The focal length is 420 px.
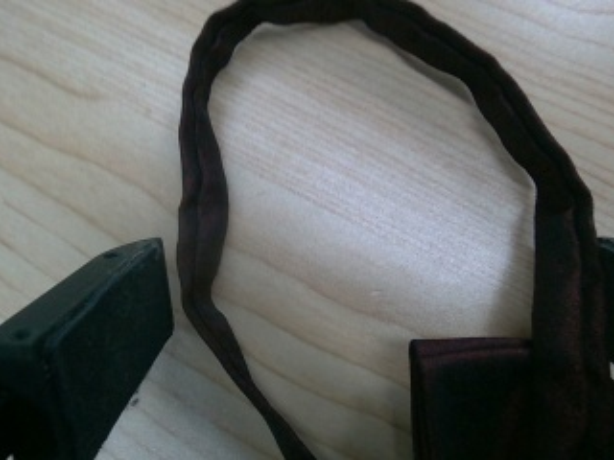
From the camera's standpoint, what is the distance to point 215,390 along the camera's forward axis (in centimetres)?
9.8

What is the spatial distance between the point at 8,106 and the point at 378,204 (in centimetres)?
10.1

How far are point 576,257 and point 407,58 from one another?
65mm

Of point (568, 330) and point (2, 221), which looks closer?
point (568, 330)

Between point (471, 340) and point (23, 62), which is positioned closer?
point (471, 340)

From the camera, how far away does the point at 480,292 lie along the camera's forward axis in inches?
3.80

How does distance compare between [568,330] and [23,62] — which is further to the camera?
[23,62]

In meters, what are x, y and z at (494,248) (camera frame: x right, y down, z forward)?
(0.046, 0.004, 0.098)

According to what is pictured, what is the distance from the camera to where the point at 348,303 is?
99 millimetres

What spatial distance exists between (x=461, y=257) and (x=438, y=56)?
49mm

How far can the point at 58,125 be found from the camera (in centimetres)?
11.3

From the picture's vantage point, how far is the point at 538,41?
0.11 meters

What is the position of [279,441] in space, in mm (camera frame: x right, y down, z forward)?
(-6, 48, 94)

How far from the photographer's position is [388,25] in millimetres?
104

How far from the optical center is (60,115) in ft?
0.37

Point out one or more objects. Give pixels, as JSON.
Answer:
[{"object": "dark bow tie", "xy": [513, 393]}]

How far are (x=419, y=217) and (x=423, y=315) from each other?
0.02 m

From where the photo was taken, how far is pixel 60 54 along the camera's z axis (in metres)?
0.12
